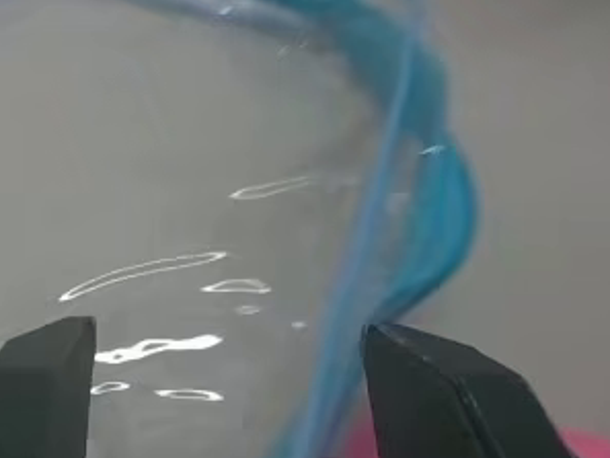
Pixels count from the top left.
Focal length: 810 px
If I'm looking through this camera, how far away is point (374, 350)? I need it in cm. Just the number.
9.3
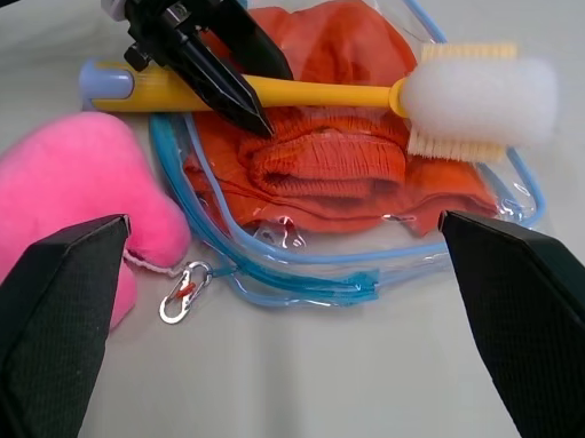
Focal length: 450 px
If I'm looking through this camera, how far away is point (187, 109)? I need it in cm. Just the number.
25.0
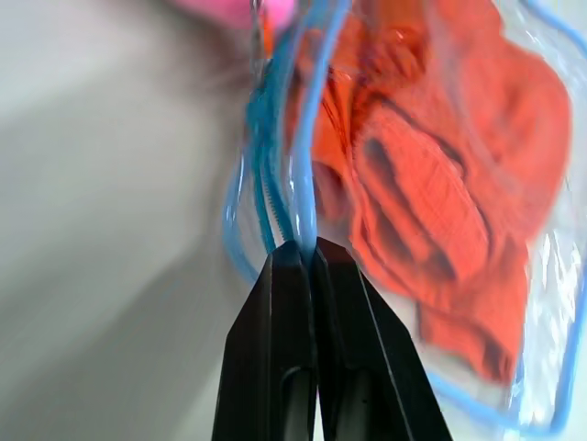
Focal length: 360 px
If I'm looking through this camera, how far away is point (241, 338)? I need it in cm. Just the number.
6.2
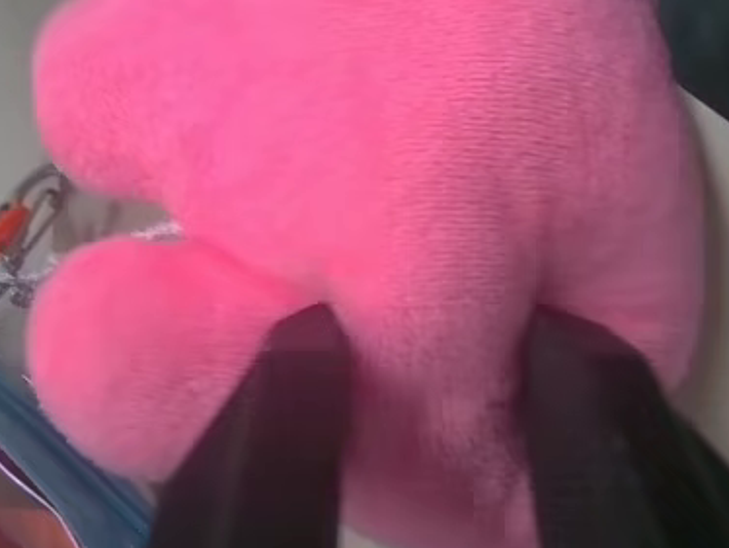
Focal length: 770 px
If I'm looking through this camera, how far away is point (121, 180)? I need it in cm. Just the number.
10.9
